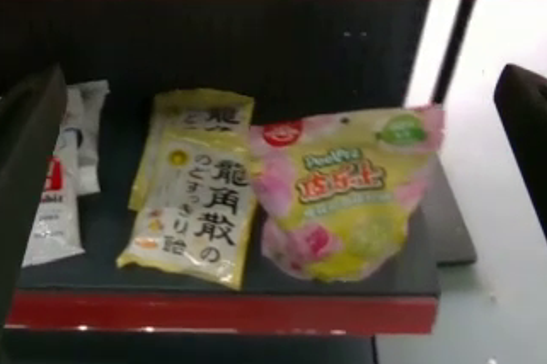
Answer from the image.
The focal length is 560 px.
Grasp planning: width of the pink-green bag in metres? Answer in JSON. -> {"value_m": 0.155}
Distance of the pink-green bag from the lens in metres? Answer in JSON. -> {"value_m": 0.520}
